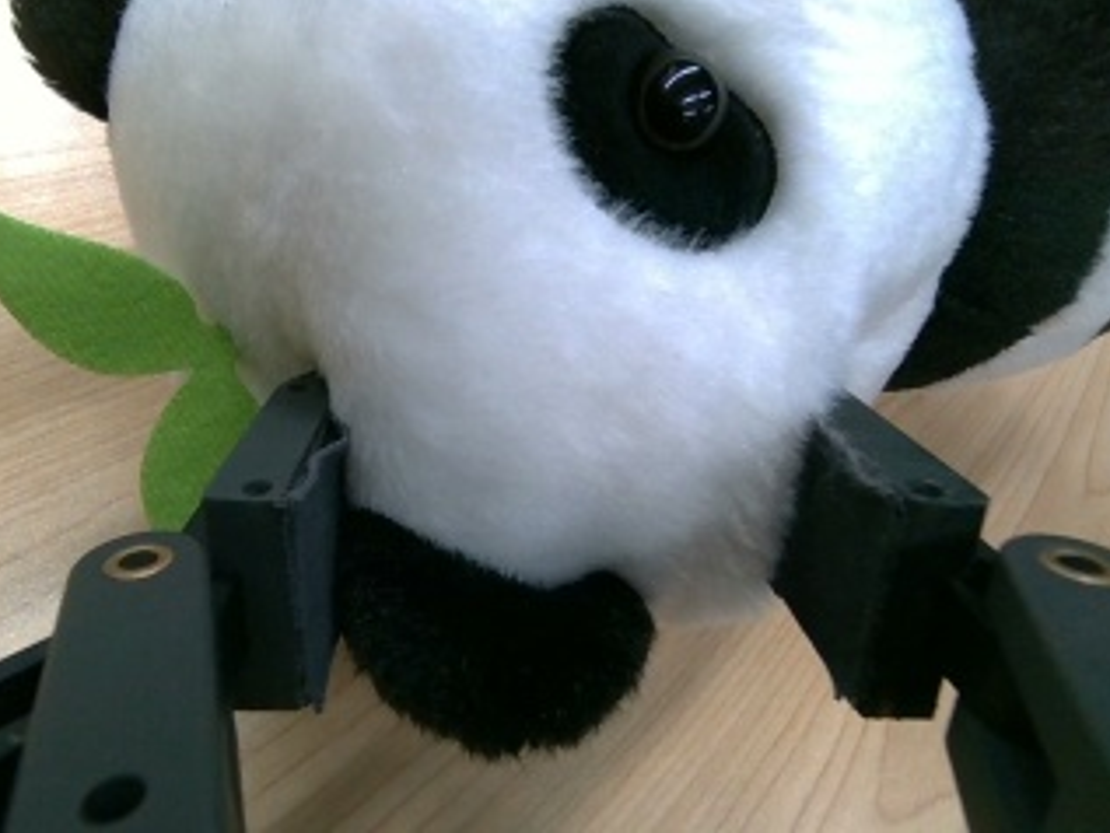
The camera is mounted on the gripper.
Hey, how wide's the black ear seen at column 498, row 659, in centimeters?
2.0 cm
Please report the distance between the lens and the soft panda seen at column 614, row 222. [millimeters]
84 mm
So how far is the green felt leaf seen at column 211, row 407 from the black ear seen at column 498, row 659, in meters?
0.054 m
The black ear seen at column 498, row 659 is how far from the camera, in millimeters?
94 mm
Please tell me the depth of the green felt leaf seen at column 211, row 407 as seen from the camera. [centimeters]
10.9 cm
